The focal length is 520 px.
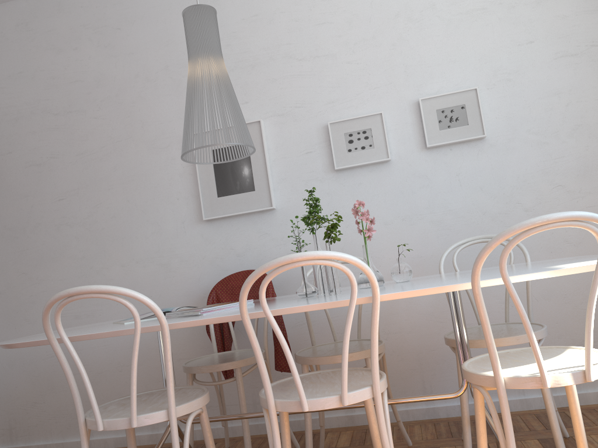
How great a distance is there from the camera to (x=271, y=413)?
147 cm

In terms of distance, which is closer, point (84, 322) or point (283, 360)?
point (283, 360)

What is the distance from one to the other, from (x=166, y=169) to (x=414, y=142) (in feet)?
4.82

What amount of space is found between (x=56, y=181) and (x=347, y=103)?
6.17 feet

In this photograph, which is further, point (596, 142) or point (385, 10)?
point (385, 10)

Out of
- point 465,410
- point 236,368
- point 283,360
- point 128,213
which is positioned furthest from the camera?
point 128,213

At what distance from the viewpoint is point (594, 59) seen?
2.70 meters

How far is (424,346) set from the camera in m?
2.80

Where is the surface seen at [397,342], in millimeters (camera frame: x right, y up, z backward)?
(537, -599, -2824)

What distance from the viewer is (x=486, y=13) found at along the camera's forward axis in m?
2.82

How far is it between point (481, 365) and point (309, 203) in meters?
0.85

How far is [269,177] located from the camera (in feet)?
9.70

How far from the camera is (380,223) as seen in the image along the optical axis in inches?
113

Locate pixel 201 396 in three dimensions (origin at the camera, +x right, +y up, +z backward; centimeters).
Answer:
(-32, -53, -168)

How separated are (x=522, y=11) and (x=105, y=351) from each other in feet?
10.1

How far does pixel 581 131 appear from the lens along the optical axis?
2699mm

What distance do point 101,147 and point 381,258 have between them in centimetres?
185

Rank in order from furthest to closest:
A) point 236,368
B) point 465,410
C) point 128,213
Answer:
point 128,213
point 236,368
point 465,410

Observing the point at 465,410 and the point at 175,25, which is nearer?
the point at 465,410

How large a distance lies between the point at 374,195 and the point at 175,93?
1358 mm

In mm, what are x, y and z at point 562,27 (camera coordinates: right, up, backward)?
(1394, 1092, -2744)

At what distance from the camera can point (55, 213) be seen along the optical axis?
3.26 meters

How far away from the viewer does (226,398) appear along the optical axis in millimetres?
2990
